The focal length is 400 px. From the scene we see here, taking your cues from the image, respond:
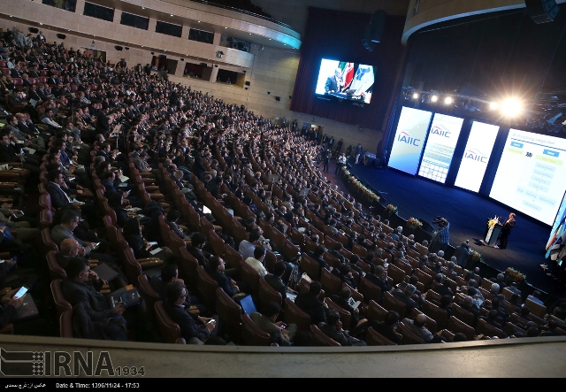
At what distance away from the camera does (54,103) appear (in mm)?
9797

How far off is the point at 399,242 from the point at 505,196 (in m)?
7.15

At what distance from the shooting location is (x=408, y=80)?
20547mm

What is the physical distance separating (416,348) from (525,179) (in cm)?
1323

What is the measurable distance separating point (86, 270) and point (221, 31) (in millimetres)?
23679

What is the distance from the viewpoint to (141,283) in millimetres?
3660

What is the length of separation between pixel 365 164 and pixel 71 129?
49.3ft

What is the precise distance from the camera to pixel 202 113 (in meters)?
17.1

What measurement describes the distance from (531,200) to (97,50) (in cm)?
2213

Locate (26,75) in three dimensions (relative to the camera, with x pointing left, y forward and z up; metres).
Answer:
(7.28, 11.42, 3.42)

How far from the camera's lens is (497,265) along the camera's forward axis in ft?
31.4

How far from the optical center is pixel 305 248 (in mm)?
7004

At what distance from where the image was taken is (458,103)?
15.5 meters

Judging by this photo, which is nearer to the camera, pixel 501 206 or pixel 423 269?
pixel 423 269

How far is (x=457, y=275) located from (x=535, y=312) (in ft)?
4.78

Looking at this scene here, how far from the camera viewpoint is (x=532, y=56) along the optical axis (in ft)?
41.1

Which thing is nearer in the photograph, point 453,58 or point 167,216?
point 167,216

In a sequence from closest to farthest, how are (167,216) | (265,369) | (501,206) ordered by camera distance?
(265,369) → (167,216) → (501,206)

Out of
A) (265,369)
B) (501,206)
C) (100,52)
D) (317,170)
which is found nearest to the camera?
(265,369)

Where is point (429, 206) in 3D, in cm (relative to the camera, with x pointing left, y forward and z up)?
(-489, 1341, -35)

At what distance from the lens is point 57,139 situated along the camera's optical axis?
23.4ft

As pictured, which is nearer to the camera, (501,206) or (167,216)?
(167,216)

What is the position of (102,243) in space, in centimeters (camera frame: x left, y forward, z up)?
(215, 478, -57)
